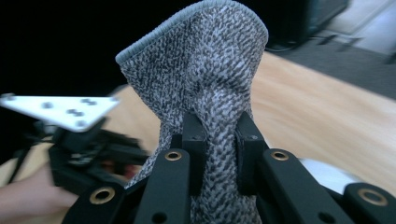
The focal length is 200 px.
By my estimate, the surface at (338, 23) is 1.55 metres from the camera.
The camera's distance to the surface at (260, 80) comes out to 0.39 metres.
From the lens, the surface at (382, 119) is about 0.29 metres away.
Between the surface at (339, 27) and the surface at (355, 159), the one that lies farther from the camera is the surface at (339, 27).
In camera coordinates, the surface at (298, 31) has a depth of 1.38 metres.
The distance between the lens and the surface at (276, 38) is 1.50 metres.
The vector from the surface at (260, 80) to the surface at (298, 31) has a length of 1.25 metres.
